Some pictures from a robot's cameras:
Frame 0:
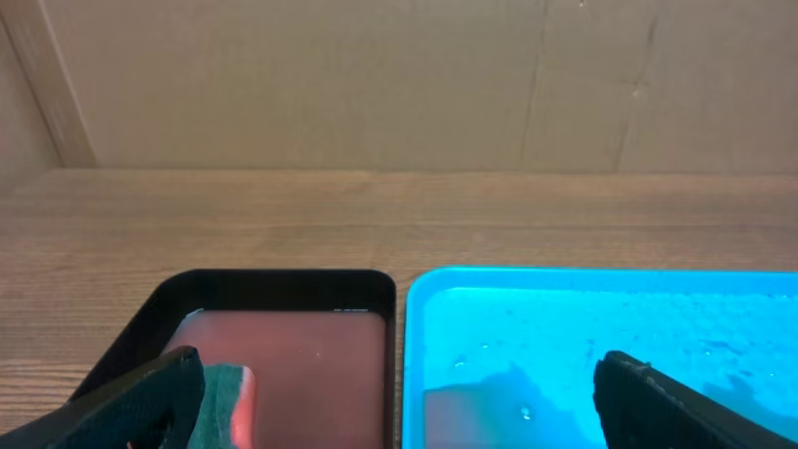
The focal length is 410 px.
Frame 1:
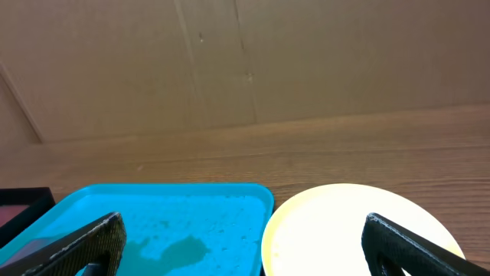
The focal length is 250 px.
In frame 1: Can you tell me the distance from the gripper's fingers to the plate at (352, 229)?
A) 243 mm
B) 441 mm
A) 243 mm
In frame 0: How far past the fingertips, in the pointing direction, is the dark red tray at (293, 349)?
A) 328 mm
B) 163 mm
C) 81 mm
B) 163 mm
